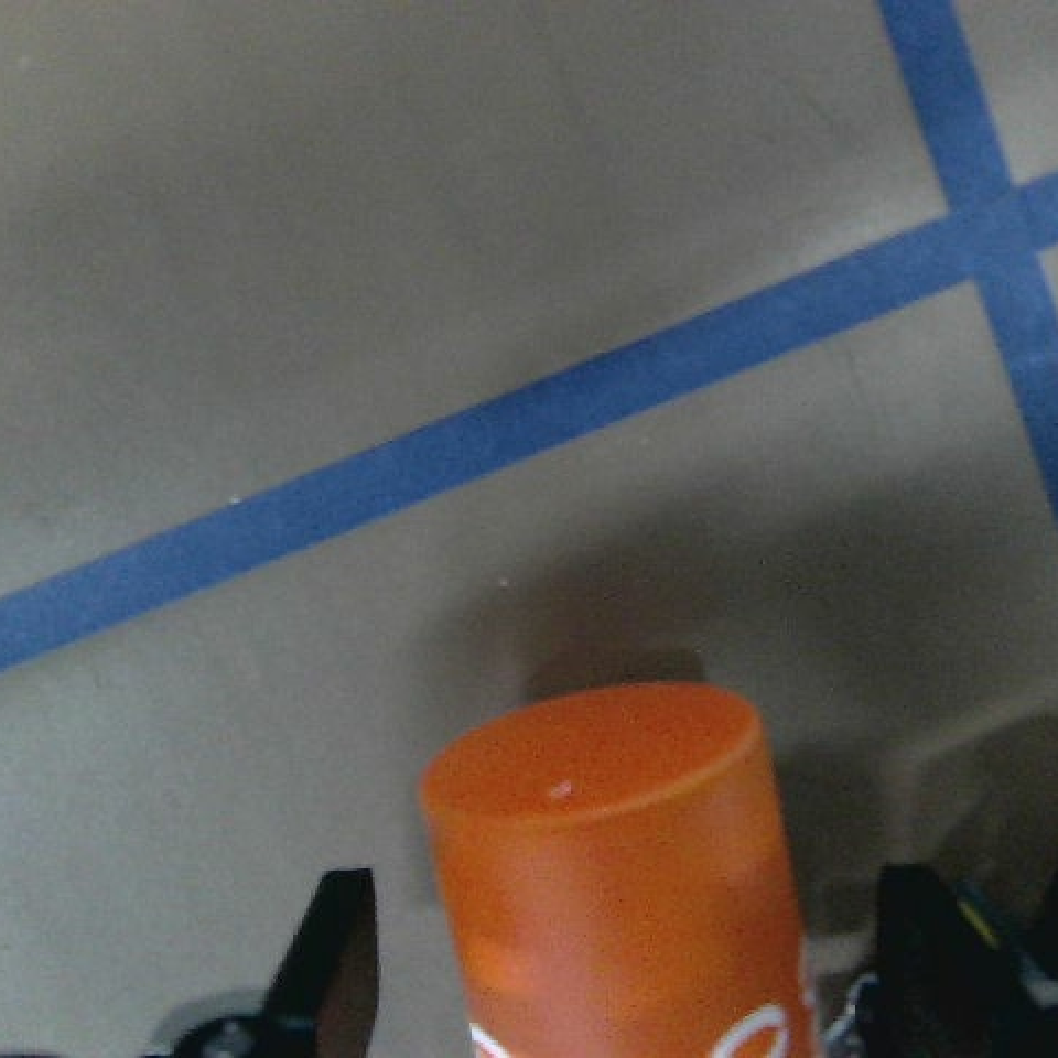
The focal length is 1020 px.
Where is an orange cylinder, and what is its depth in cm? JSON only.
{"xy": [607, 832], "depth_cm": 11.3}
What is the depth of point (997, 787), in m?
0.159
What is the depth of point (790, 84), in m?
0.145
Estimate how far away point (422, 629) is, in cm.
15.4
